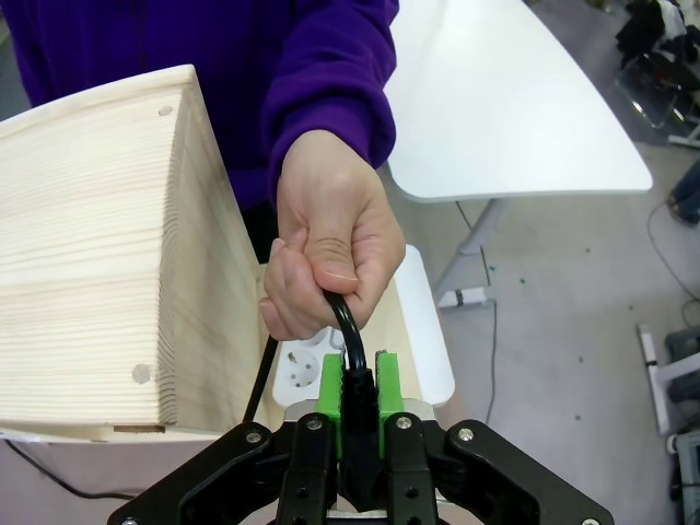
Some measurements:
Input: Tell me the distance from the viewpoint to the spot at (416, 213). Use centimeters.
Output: Approximately 161.4 centimeters
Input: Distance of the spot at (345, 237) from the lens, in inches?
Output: Approximately 8.4 inches
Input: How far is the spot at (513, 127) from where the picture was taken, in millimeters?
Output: Approximately 682 millimeters
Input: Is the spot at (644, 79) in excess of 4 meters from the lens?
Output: No
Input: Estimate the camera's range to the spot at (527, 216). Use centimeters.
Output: Approximately 163.8 centimeters
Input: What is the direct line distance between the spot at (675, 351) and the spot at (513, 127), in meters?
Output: Approximately 1.501 meters
